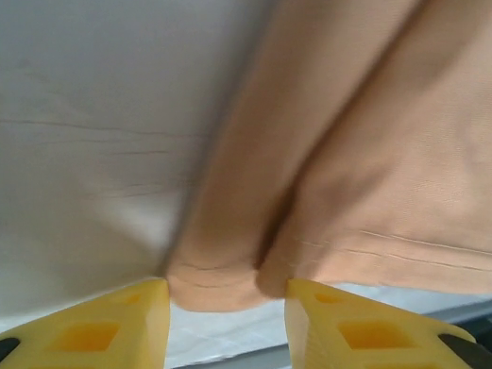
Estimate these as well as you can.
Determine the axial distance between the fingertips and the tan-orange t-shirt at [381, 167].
Around 12 millimetres to go.
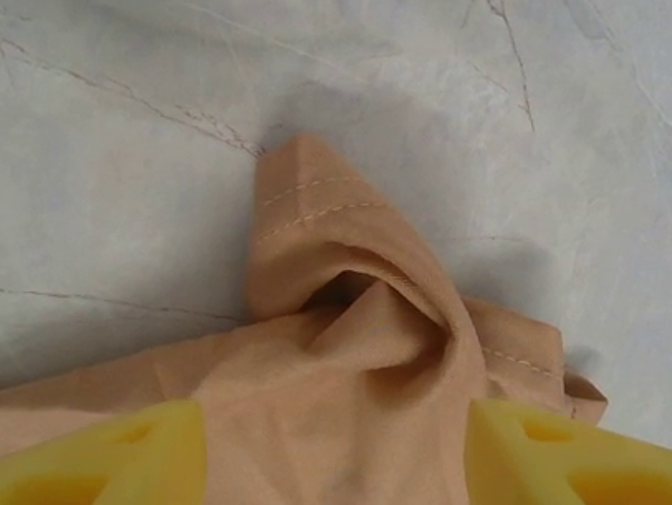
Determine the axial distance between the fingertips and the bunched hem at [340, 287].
Around 51 millimetres to go.
